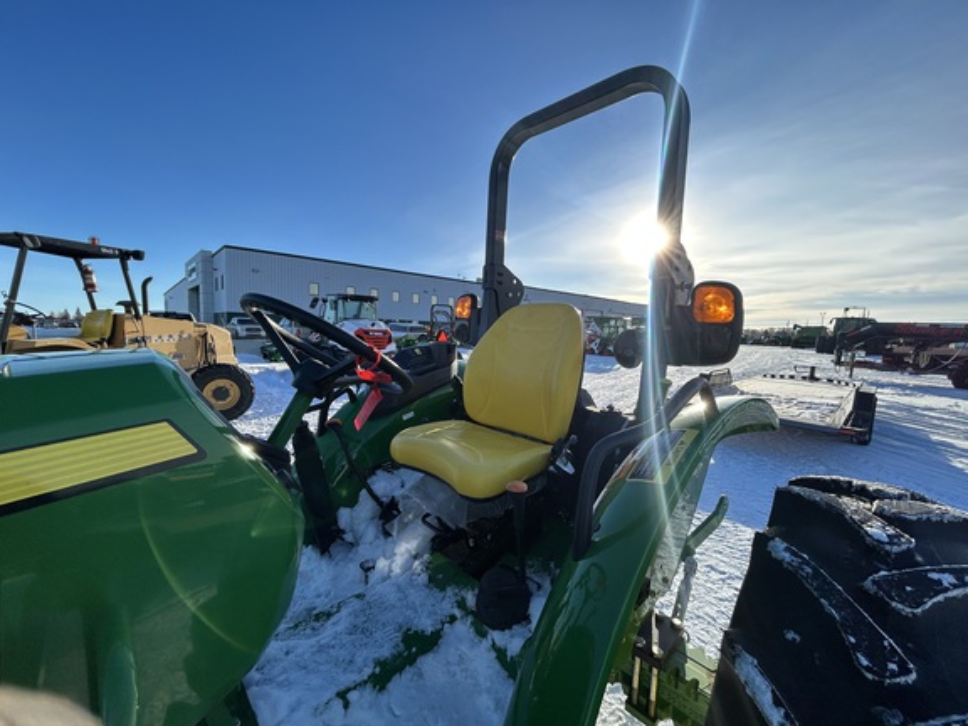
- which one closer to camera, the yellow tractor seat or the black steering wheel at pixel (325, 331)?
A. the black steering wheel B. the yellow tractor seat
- A
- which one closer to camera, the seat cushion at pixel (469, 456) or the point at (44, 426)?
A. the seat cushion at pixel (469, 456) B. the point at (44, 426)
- B
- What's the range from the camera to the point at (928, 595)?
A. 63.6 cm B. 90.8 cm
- B
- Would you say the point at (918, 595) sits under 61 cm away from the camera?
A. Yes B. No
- B
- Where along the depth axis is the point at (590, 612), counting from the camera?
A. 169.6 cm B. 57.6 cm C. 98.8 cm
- C
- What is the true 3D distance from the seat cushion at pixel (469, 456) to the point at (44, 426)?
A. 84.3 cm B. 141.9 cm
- A
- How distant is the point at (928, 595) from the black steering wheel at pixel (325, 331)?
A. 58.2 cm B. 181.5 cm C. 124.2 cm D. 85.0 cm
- C
